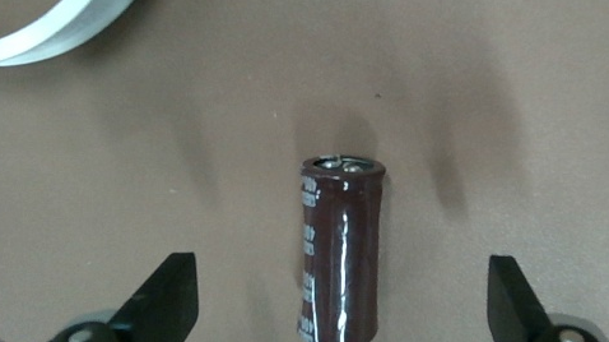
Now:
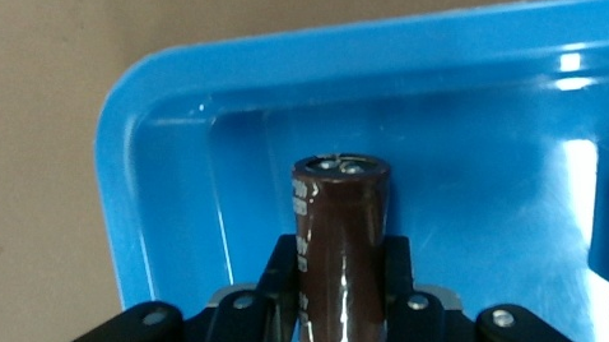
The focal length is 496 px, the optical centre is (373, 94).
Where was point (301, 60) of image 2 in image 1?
out of view
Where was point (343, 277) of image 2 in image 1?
moved
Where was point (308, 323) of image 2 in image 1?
moved
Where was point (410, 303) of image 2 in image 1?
on the gripper
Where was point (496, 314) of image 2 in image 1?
on the gripper
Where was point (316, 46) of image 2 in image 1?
out of view
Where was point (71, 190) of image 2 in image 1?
out of view
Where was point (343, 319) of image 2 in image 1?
moved
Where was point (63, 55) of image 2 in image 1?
out of view
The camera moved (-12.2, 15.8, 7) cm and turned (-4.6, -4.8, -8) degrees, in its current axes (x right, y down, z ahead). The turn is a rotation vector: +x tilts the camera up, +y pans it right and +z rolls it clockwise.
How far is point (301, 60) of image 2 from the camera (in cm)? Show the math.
Match in image 1: out of view, so can't triangulate
Depth ≈ 13.6 cm
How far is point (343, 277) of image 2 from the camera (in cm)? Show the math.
Match in image 1: it moved, so can't triangulate
Depth ≈ 13.8 cm
